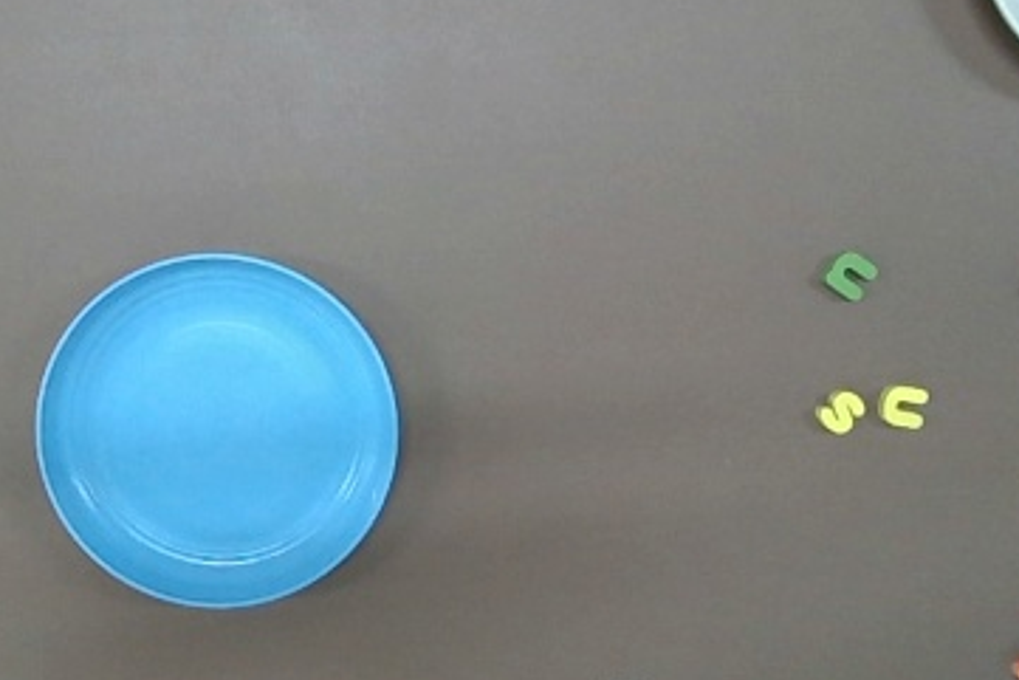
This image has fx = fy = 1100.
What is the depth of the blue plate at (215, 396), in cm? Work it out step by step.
Actual size ≈ 19.7 cm
Edges: (38, 430), (396, 430)
Size in pixels = 396 - 38 = 358 px
Distance = focal length × actual size / size in pixels = 1100 × 19.7 / 358 = 60.5 cm
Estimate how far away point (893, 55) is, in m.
0.61
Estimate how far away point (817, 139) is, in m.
0.61
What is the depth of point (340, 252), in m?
0.61
